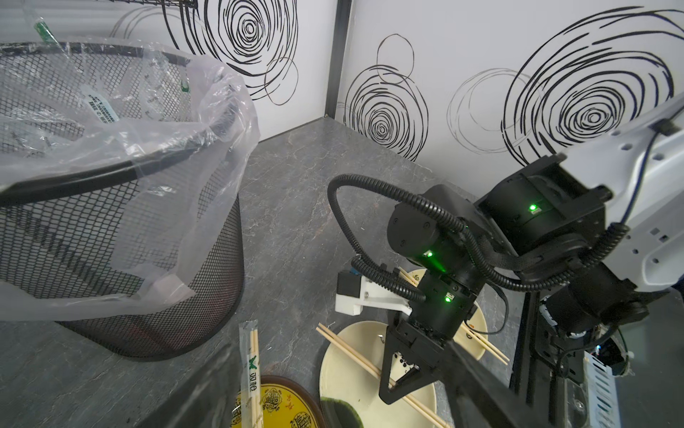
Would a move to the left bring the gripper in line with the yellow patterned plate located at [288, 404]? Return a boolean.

true

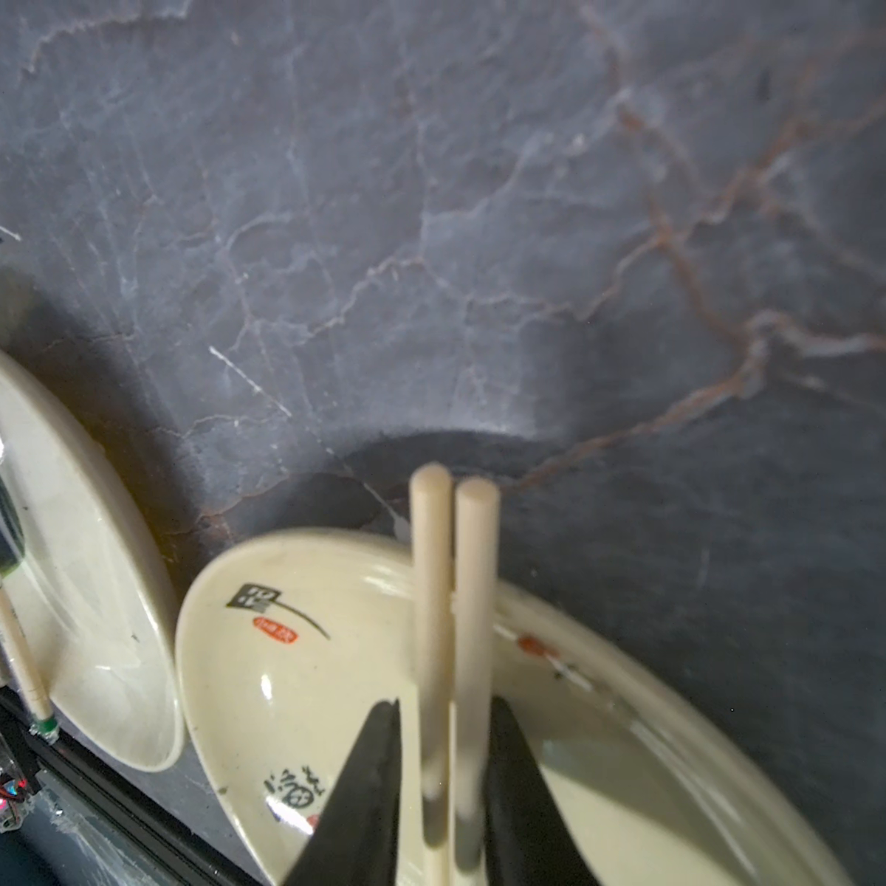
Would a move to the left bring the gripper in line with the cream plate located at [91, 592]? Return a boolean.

true

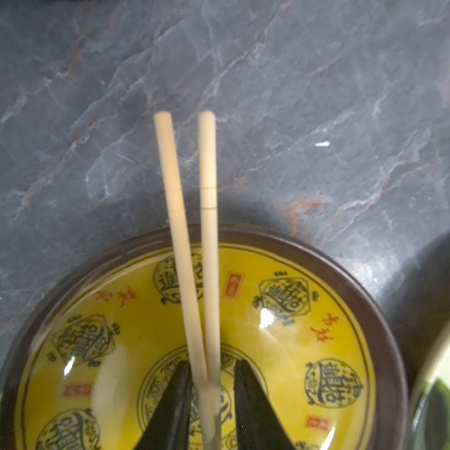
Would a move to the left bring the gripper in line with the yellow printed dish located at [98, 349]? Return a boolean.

true

